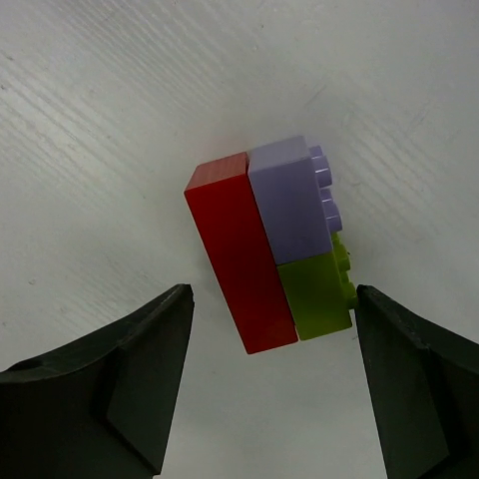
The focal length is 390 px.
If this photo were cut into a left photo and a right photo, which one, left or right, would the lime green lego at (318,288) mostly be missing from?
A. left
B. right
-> A. left
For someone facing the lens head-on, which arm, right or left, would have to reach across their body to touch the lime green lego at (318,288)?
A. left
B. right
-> B. right
